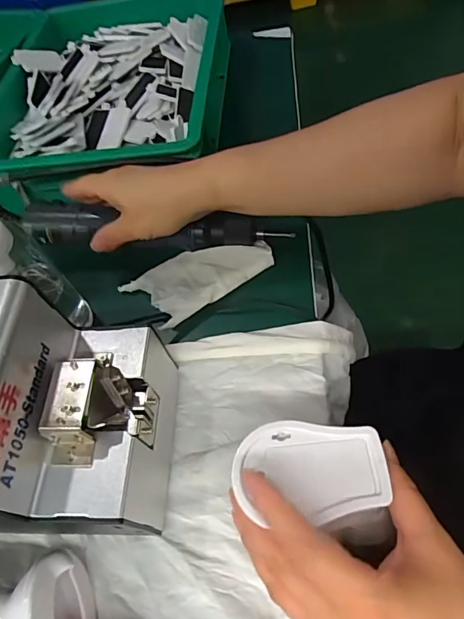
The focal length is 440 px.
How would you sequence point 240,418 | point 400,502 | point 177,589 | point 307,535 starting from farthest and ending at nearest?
point 240,418
point 177,589
point 400,502
point 307,535

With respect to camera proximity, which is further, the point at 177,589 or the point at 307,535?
the point at 177,589

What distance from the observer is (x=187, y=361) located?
14.55 inches

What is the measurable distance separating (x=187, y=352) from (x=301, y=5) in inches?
79.32

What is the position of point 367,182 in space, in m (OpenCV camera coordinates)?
(0.105, -0.099, 0.338)

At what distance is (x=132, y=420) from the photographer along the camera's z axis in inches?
10.90

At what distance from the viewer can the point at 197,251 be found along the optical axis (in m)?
0.415

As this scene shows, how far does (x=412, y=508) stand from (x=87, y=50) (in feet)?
1.964

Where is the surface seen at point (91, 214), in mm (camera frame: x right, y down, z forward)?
(-136, -92, 421)

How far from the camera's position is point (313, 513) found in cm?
24.4

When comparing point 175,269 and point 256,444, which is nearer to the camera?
point 256,444

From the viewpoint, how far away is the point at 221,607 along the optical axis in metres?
0.273

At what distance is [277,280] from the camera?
1.314 feet

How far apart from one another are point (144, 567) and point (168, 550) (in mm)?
19

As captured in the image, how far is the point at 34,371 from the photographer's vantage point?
0.861 ft

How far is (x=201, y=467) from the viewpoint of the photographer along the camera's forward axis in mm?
325

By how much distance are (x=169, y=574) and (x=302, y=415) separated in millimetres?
143

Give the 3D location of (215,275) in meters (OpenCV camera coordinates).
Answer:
(-0.015, -0.031, 0.401)

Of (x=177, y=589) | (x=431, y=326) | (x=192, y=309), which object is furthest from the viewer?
(x=431, y=326)

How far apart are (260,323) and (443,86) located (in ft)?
0.738

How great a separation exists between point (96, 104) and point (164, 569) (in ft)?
1.660

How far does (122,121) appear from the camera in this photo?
511 millimetres

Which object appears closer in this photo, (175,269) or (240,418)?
(240,418)
